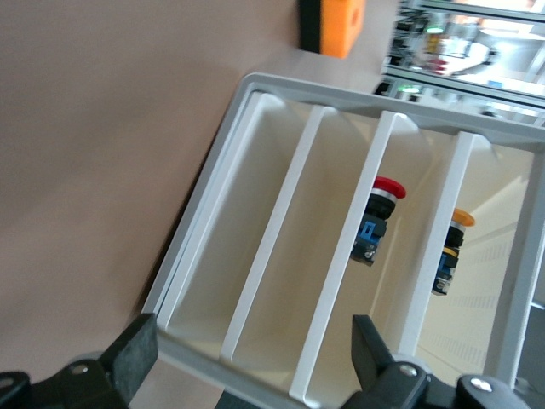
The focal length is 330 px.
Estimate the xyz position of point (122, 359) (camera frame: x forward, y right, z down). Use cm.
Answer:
(11.6, -5.4, 5.4)

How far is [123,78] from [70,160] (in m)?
0.061

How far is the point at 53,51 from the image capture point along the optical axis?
0.164 metres

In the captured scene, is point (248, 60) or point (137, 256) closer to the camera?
point (137, 256)

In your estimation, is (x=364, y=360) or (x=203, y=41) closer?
(x=364, y=360)

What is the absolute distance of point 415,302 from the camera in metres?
0.251

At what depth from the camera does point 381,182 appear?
0.300 meters

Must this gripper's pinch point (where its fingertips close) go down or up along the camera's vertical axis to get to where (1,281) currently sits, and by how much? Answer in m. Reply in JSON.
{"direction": "up", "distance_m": 0.022}

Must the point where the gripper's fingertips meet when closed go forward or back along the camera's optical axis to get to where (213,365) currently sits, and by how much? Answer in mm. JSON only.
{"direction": "forward", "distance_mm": 109}

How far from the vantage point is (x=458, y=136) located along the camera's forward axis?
28.3 cm

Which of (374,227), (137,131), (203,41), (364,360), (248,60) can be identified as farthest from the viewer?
(248,60)

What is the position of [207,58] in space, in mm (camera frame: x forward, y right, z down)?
(277, -57, -126)

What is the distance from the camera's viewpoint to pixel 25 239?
183 millimetres

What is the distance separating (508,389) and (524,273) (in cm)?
19.8

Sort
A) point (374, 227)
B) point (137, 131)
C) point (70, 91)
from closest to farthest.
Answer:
1. point (70, 91)
2. point (137, 131)
3. point (374, 227)

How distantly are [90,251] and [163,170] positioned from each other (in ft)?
0.276

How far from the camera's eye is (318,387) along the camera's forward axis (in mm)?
262

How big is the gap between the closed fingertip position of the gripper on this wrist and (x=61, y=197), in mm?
139

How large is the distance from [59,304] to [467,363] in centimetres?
32.0

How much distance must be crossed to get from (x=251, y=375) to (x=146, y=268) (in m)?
0.130

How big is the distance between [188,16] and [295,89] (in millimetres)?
121

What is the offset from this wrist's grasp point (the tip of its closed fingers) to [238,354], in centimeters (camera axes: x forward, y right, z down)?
(12.5, -2.2, 6.6)

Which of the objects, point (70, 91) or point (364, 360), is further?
point (70, 91)

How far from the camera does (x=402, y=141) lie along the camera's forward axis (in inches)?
12.68

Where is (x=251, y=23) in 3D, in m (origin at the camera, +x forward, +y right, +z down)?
(0.322, -0.023, -0.181)

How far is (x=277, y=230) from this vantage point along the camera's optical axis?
30.4 centimetres

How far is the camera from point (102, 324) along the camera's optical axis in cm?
26.6
